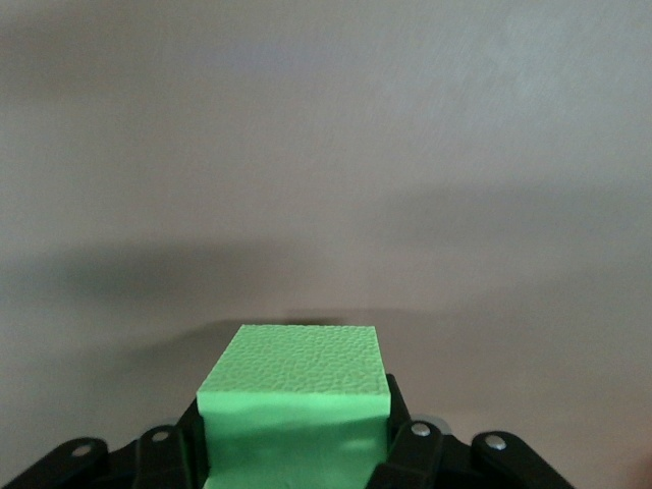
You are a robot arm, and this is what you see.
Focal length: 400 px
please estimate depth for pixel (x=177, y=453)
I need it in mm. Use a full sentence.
The distance from the camera to pixel (x=177, y=453) is 102 mm.
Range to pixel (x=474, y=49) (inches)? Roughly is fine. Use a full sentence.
The camera sees pixel (x=474, y=49) at a depth of 8 in.
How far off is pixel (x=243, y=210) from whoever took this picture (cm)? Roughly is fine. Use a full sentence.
The estimated depth of pixel (x=243, y=210) from the camera is 20 cm.
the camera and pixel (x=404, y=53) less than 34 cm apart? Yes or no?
Yes
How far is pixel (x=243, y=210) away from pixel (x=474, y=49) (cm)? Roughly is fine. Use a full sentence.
The actual distance between pixel (x=243, y=210) and pixel (x=474, y=49) is close to 14 cm.
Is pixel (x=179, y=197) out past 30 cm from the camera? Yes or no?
No
